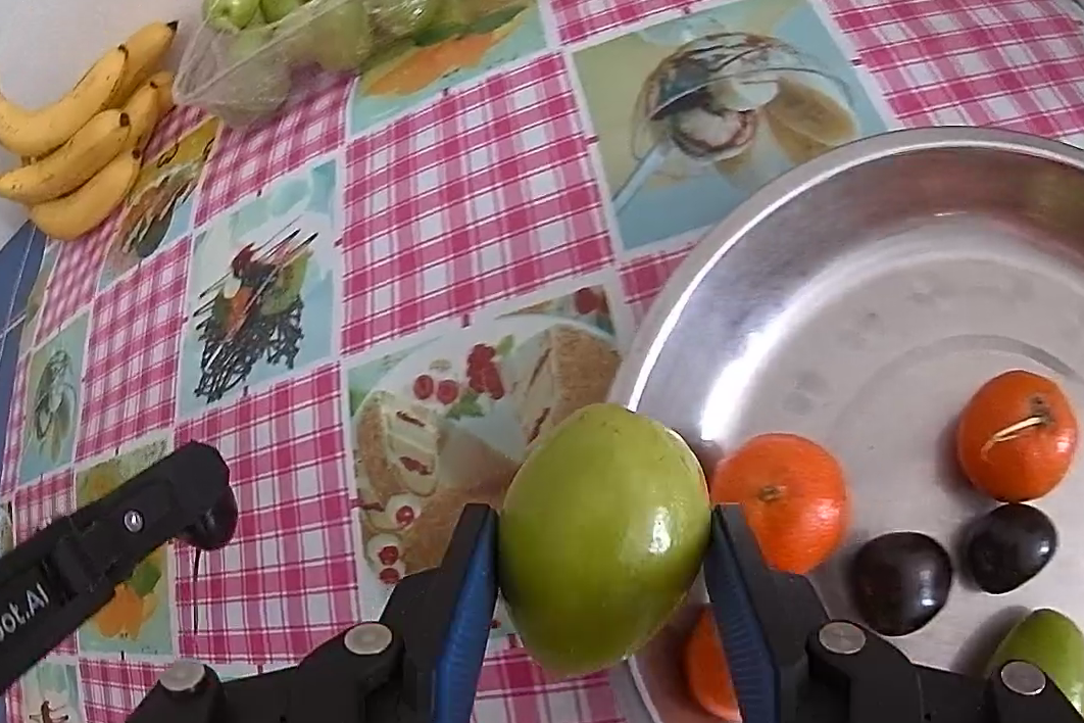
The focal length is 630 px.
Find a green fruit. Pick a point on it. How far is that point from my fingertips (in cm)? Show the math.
Where the fingertips would meet: pixel (601, 534), depth ≈ 12.9 cm
Green fruit: pixel (605, 538), depth ≈ 10.2 cm
Forward = object depth - fingertip depth = 10.2 - 12.9 = -2.7 cm
Right of the fingertips ≈ 0.0 cm
Down from the fingertips ≈ -0.7 cm
Total distance = √(forward² + right² + down²) = √((-2.7)² + 0.0² + (-0.7)²) = 2.8 cm
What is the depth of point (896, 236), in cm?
18.6
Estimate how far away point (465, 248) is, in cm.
24.7
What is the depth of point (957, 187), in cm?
17.2
